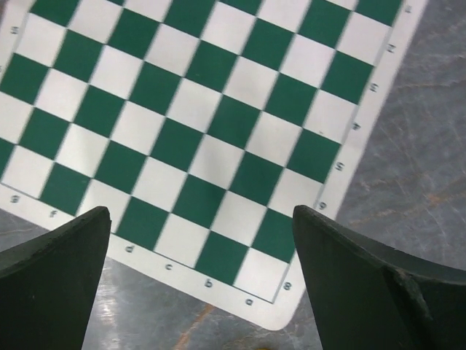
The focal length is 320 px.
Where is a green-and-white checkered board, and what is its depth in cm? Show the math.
Position in the image: (180, 112)
Endpoints: (2, 17), (356, 168)
Apparent size = √((356 - 2)² + (168 - 17)²) = 385 px
True size ≈ 33.6 cm
Distance = focal length · true size / apparent size = 320 · 33.6 / 385 = 27.9 cm
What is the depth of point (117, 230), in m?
0.271
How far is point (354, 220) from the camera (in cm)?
26.8
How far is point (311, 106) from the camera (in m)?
0.269
